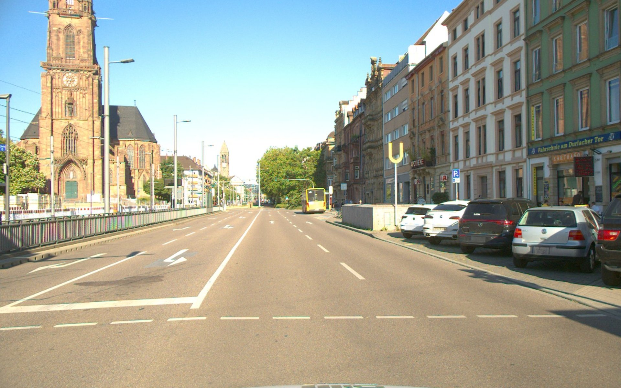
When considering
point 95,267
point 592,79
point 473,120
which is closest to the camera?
point 95,267

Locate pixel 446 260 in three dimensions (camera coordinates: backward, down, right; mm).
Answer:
(-14152, 1806, 3537)

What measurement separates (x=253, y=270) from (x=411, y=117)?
50.3 m

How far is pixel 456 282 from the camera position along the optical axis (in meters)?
10.2

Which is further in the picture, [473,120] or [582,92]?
[473,120]

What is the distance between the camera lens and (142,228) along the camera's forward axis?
31654mm

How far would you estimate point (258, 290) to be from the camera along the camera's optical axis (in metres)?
9.11

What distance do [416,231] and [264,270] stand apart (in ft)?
39.5

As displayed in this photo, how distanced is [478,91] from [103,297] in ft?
124

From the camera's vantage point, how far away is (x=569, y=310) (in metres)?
7.56

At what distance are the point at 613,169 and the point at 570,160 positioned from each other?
534cm

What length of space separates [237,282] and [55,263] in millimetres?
8027

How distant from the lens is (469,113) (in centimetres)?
4307

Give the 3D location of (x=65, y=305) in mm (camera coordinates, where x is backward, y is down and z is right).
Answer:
(-8258, 1731, -3951)

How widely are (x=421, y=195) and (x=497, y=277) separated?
1803 inches

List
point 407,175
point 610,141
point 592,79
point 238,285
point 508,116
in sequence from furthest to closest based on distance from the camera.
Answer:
point 407,175 → point 508,116 → point 592,79 → point 610,141 → point 238,285

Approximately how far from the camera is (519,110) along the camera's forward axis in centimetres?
3462

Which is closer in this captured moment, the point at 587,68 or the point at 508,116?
the point at 587,68

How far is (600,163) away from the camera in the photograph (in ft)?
86.8

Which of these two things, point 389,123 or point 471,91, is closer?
point 471,91

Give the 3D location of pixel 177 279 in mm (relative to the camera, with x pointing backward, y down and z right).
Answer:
(-10652, 1718, -2817)

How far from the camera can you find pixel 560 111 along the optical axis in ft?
101

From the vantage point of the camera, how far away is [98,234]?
24.9 m
